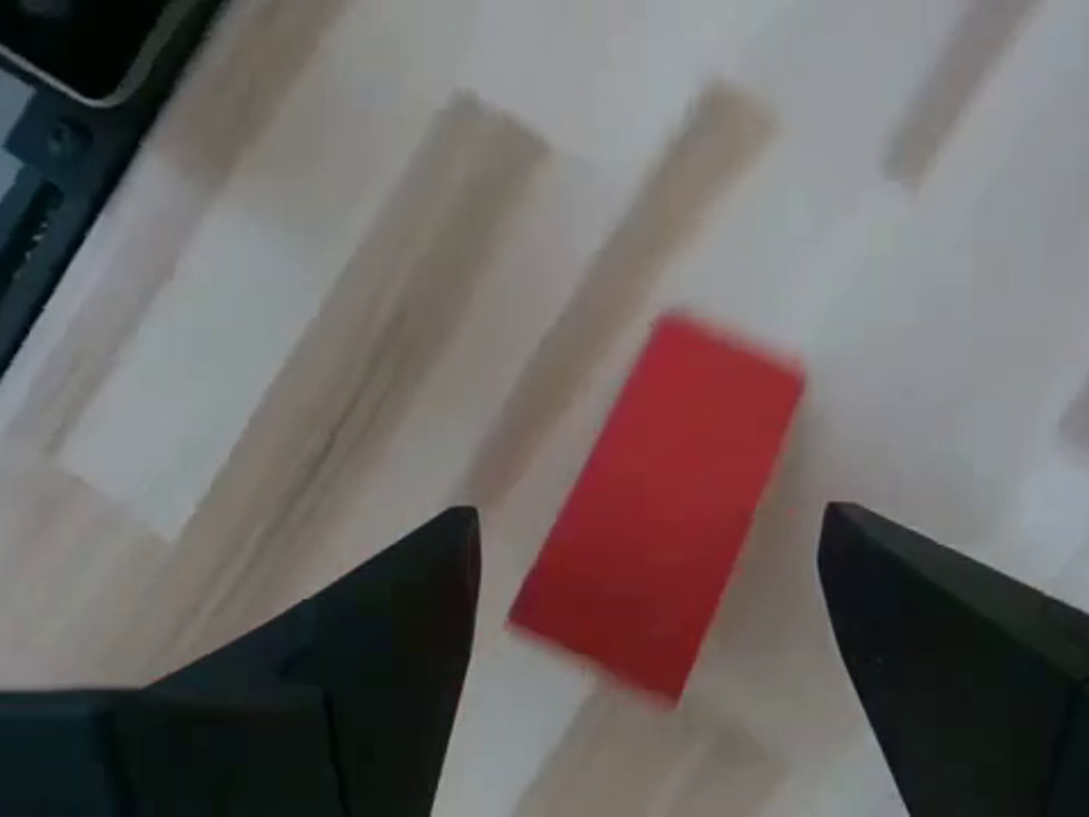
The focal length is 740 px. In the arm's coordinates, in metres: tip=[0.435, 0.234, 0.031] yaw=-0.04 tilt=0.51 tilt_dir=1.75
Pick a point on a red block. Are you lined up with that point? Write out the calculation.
Red block: at (727, 420)
Spot straight below the gripper: (659, 536)
Gap right in the picture: about 0.012 m
Gap up in the picture: about 0.020 m
Picture right, in the arm's axes = (cos(yaw), sin(yaw)) = (cos(-0.04), sin(-0.04)) = (0.999, -0.040)
Picture up, in the arm's axes = (-sin(yaw), cos(yaw)) = (0.040, 0.999)
Move = gap right * picture right + gap up * picture up = 0.012 * (0.999, -0.040) + 0.020 * (0.040, 0.999) = (0.013, 0.019) m
Goal = tip + move = (0.435, 0.234) + (0.013, 0.019) = (0.448, 0.253) m
Distance to move = sqrt(0.013^2 + 0.019^2) = 0.023 m
Lined up (within 0.02 m)? 0.023 >= 0.02, so no
